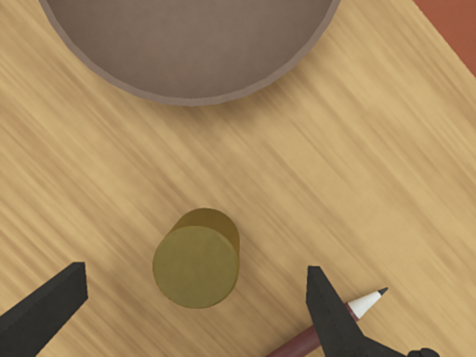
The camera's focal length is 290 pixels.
The approach depth from the fingertips to pixel x=475, y=355 is about 2 cm.
Horizontally, the pen near x=310, y=337 is offset from the gripper to the right.
Depth-wise, along the approach, pixel x=312, y=49 lies in front of the fingers by 3 cm.
To point right at pixel x=475, y=355, I need to shift 16 cm right and 6 cm down.
The forward distance from the fingertips along the gripper's axis to pixel x=315, y=7 is 1 cm.
